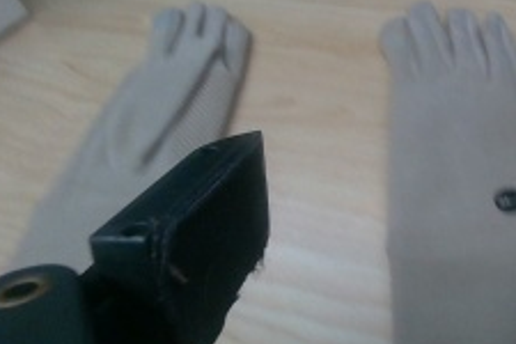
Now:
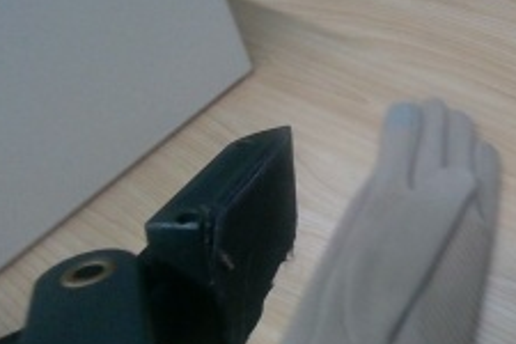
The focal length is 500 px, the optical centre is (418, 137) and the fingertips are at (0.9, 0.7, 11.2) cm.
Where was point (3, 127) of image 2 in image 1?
out of view
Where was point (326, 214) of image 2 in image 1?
[98, 101]
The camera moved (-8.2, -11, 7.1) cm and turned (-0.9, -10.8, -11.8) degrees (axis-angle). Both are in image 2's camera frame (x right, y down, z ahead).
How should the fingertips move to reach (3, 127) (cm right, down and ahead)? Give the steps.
In image 1: out of view, so can't triangulate
Depth ≈ 24.9 cm
Right of the camera ≈ -20.9 cm
Down from the camera ≈ -0.5 cm
From the fingertips = (right, down, depth) - fingertips = (-20.9, -0.5, 24.9) - (0.9, 0.7, 11.2) = (-21.8, -1.2, 13.7) cm
Between the fingers? no
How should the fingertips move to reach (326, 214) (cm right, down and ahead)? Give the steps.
In image 1: (98, 101)
Lens distortion: small
Corrected for the turn = (98, 101) rotated by (0.9, 10.8, 11.8) degrees = (230, 47)
Shift in y = 47 - 214 = -167 px
Pixels from centre = 47 - 137 = -90 px
Depth = (focal length · move down - pixels from centre · move ahead) / shift = (500 · (-11) - (-90) · 7.1) / (-167) = (-5500 - (-639)) / (-167) = -4861 / (-167) = 29.1 cm
Right of the camera = (x - centre x) · depth / focal length = (326 - 418) · 29.1 / 500 = -5.4 cm
Down from the camera = (y - centre y) · depth / focal length = (214 - 137) · 29.1 / 500 = 4.5 cm
From the fingertips = (right, down, depth) - fingertips = (-5.4, 4.5, 29.1) - (0.9, 0.7, 11.2) = (-6.3, 3.8, 17.9) cm
Between the fingers? no
